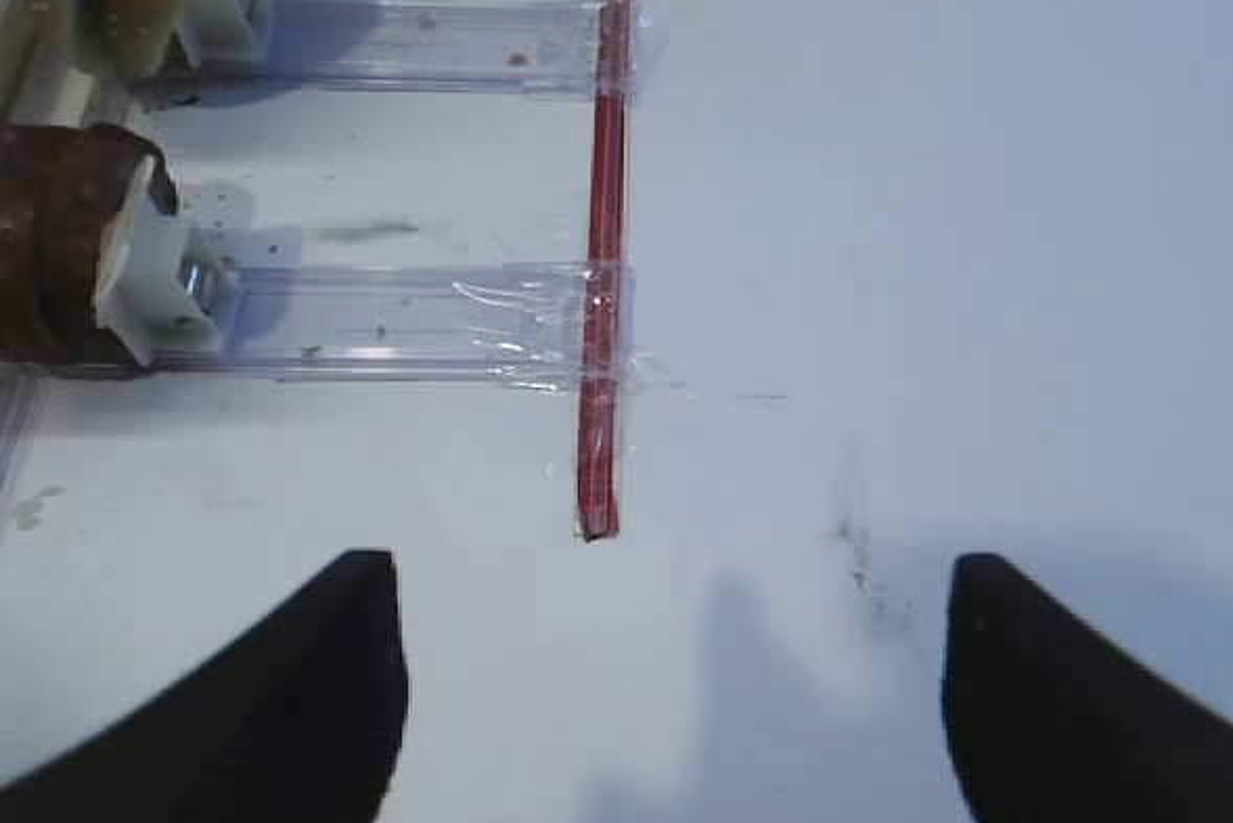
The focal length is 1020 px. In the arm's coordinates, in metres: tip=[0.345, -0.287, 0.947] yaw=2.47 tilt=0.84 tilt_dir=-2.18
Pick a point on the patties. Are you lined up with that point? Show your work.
Patties: pixel (74, 252)
Where the gripper would land if lowered straight down: (705, 746)
Error right in the image ≈ -0.148 m
Error up in the image ≈ 0.104 m
Image right, in the arm's axes = (cos(yaw), sin(yaw)) = (cos(2.47), sin(2.47)) = (-0.783, 0.622)
Image up, in the arm's axes = (-sin(yaw), cos(yaw)) = (-0.622, -0.783)
Move = error right * image right + error up * image up = -0.148 * (-0.783, 0.622) + 0.104 * (-0.622, -0.783) = (0.051, -0.173) m
Target = tip + move = (0.345, -0.287) + (0.051, -0.173) = (0.396, -0.460) m
Length of the move = sqrt(0.051^2 + (-0.173)^2) = 0.180 m
Lined up (within 0.02 m)? 0.180 >= 0.02, so no
